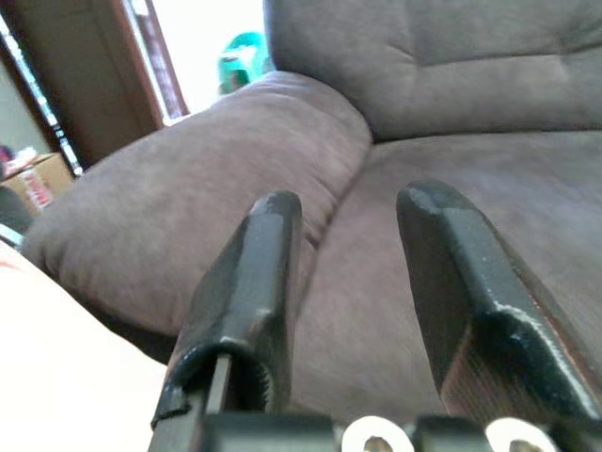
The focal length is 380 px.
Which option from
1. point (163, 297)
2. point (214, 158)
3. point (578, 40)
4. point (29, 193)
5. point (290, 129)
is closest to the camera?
point (163, 297)

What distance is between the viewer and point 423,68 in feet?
2.178

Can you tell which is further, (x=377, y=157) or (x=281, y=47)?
(x=281, y=47)

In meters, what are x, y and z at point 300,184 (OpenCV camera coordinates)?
(0.001, -0.038, 0.446)

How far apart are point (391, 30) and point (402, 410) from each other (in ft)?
1.964

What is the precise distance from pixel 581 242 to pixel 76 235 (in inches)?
18.54

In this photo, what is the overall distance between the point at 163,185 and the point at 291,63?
0.480 metres

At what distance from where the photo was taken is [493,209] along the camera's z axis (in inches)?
16.81

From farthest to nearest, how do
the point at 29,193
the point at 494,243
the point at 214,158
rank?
the point at 29,193 → the point at 214,158 → the point at 494,243

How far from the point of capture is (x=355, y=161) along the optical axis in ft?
1.994

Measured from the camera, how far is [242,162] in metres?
0.417

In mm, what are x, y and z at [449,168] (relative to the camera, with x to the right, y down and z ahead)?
(212, -68, 535)

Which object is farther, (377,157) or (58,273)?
(377,157)

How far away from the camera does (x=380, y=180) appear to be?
55.1 cm

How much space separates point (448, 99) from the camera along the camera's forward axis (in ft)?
2.159

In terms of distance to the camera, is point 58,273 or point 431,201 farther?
point 58,273

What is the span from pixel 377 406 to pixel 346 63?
0.568m

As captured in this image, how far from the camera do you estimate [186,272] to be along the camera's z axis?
31.5 cm

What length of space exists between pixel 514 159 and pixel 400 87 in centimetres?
24.4

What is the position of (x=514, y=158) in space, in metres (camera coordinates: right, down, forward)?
(0.300, -0.080, 0.526)

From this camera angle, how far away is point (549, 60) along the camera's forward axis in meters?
0.617

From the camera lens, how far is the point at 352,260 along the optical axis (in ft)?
1.366
